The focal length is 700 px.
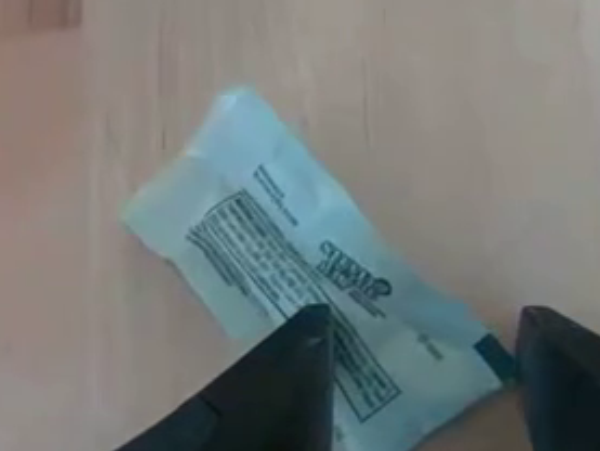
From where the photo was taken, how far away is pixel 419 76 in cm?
11.8

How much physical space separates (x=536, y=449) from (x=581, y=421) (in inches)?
0.78

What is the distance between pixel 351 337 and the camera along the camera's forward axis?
0.106 meters

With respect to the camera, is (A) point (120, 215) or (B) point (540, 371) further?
(A) point (120, 215)

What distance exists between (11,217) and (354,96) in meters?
0.062

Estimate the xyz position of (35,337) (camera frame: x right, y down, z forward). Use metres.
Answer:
(-0.043, 0.018, 0.120)

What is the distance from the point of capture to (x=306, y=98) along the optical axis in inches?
4.76

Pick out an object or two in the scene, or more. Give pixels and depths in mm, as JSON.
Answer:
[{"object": "packet", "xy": [312, 278], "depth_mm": 110}]

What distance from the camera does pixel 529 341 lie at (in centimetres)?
9.9

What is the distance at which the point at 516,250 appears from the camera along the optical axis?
0.110 meters

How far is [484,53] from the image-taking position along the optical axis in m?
0.117

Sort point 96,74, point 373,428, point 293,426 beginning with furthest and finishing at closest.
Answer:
point 96,74
point 373,428
point 293,426

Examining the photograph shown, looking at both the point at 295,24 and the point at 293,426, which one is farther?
the point at 295,24

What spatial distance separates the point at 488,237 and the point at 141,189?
59 millimetres

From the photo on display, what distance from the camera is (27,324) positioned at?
12.1cm

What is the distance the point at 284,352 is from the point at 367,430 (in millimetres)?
24

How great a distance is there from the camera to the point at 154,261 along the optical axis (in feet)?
0.391

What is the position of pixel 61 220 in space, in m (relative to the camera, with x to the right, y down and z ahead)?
(-0.040, -0.001, 0.123)
